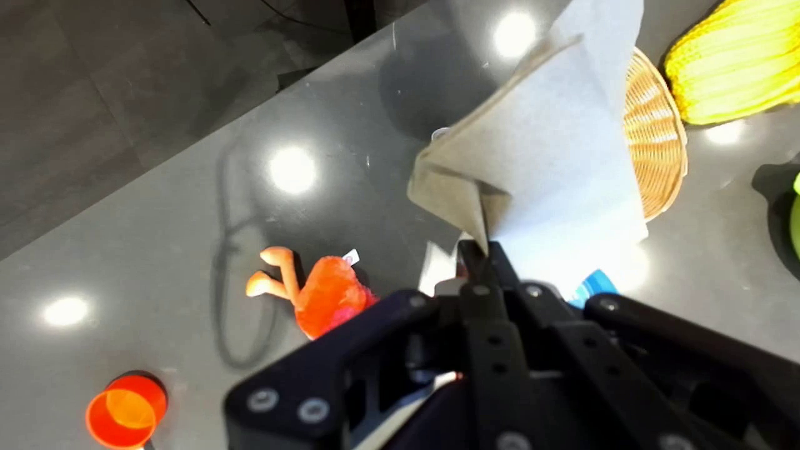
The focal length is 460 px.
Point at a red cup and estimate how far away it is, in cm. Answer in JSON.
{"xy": [128, 409], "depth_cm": 52.8}
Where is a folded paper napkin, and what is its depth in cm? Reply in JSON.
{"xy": [544, 156], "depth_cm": 14.8}
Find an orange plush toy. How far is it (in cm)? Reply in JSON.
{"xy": [329, 299], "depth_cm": 48.0}
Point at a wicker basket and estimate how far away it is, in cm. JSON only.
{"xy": [652, 137], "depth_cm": 53.9}
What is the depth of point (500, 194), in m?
0.15
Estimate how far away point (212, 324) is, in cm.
55.4
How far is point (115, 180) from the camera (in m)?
1.49
